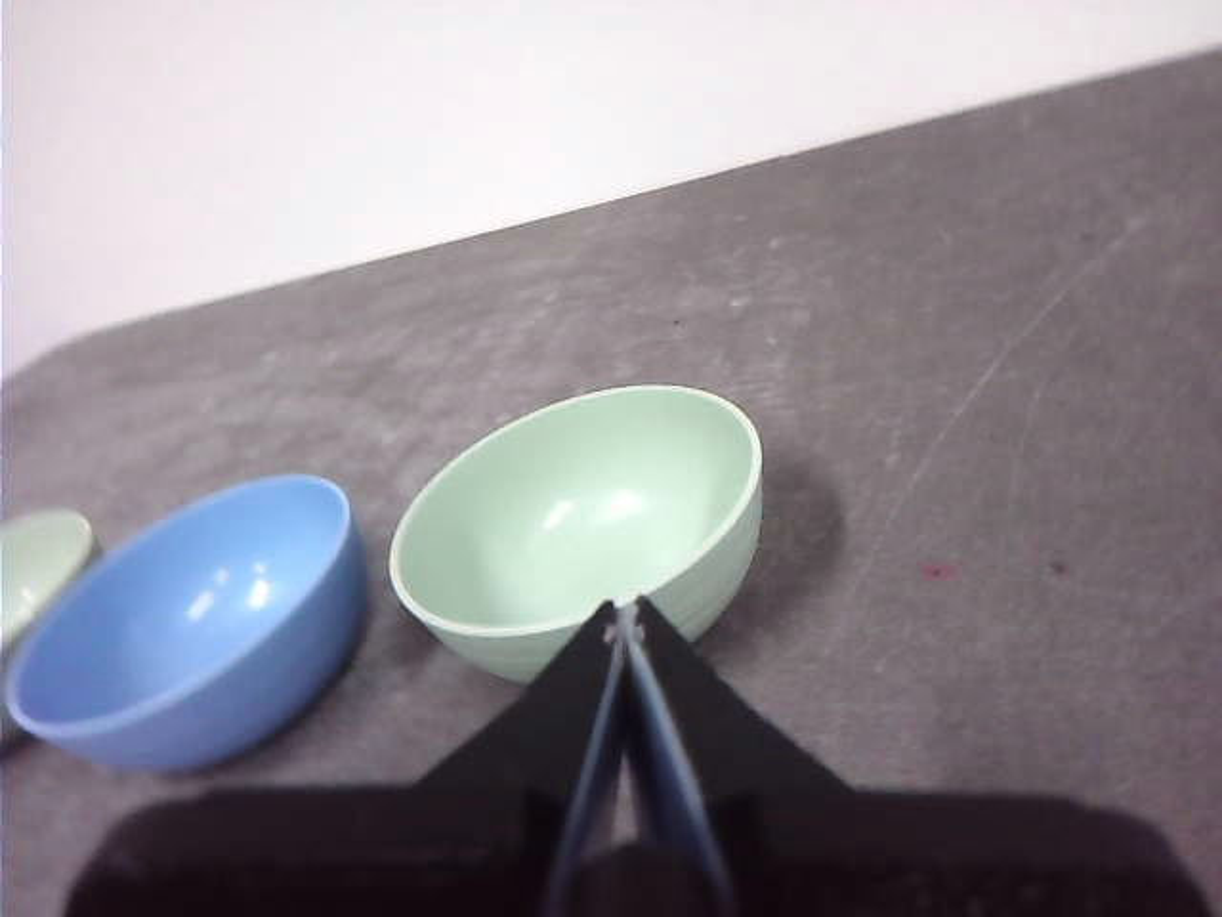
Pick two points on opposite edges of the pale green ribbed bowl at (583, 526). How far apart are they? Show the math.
Real size ≈ 12.6 cm
Edge pixels: (390, 581), (762, 485)
Size in pixels = √((762 - 390)² + (581 - 485)²) = 384 px
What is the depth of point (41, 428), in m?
0.750
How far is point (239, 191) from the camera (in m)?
0.845
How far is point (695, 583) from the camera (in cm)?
25.6
